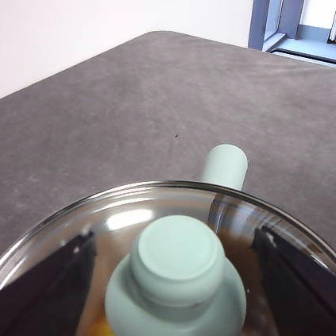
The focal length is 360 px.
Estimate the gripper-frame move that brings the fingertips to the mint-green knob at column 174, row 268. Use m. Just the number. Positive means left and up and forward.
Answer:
(0.001, -0.001, -0.014)
